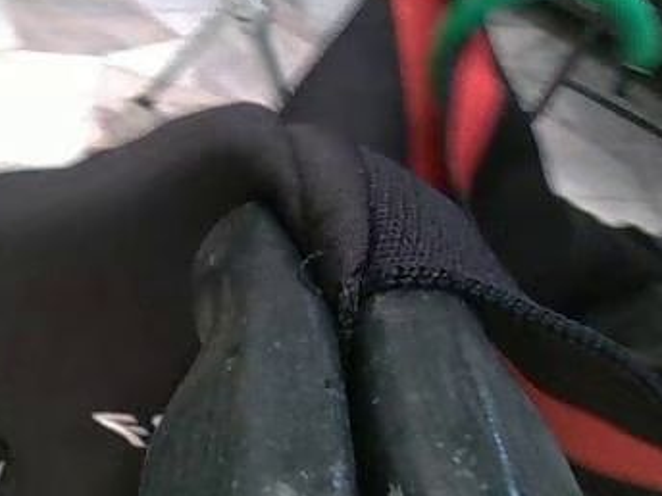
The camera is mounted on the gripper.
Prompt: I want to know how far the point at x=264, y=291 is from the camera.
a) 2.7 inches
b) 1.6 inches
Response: a)

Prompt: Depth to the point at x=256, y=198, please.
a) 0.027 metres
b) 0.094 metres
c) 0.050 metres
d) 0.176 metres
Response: b)

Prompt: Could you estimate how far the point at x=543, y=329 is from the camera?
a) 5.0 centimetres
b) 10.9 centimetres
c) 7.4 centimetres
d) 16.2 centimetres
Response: c)

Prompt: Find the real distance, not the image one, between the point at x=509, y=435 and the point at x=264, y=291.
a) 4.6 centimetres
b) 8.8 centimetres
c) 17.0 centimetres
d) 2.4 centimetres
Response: d)

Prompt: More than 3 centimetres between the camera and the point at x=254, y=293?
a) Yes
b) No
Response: a)

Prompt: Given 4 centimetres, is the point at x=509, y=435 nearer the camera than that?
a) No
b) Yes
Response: a)

